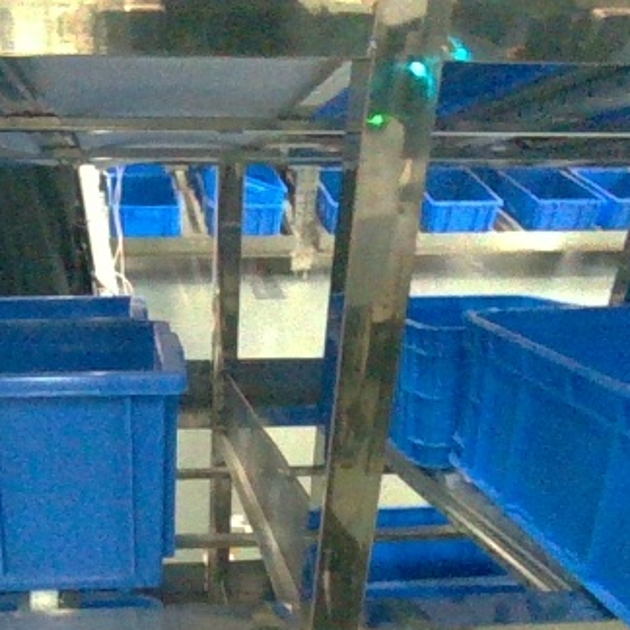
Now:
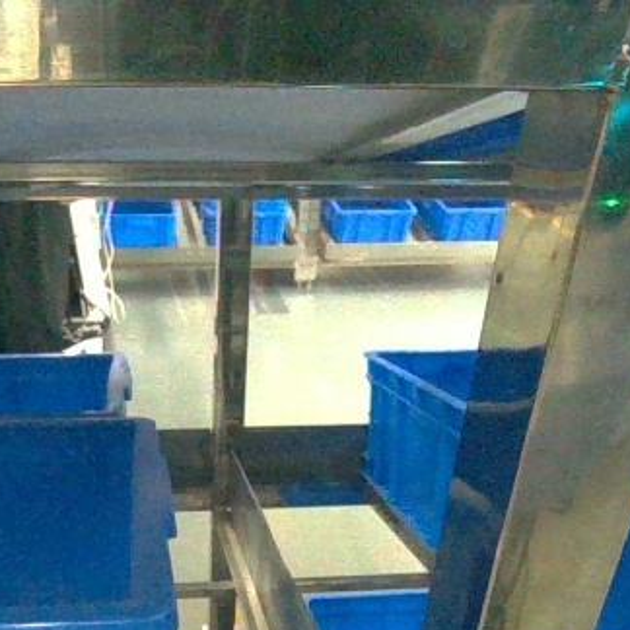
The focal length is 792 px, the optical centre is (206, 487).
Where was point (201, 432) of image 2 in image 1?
[202, 362]
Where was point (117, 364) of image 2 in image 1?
[135, 301]
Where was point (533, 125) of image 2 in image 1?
[350, 75]
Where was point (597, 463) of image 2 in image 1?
[390, 239]
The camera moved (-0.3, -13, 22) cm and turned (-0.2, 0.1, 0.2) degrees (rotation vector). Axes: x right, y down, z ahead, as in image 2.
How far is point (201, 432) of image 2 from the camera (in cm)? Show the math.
Match in image 1: (202, 362)
Lens distortion: small
Corrected for the turn = (202, 362) rotated by (0.2, -0.1, -0.2) degrees = (200, 359)
Shift in y = 359 - 432 = -73 px
Pixels from centre = 359 - 487 = -128 px
Depth = (focal length * move down - pixels from centre * move ahead) / shift = (792 * (-13) - (-128) * 22) / (-73) = (-10296 - (-2816)) / (-73) = -7480 / (-73) = 102.5 cm
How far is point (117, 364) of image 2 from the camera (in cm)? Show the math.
Match in image 1: (135, 301)
Lens distortion: small
Corrected for the turn = (135, 301) rotated by (0.2, -0.1, -0.2) degrees = (133, 298)
Shift in y = 298 - 364 = -66 px
Pixels from centre = 298 - 487 = -189 px
Depth = (focal length * move down - pixels from centre * move ahead) / shift = (792 * (-13) - (-189) * 22) / (-66) = (-10296 - (-4158)) / (-66) = -6138 / (-66) = 93.0 cm
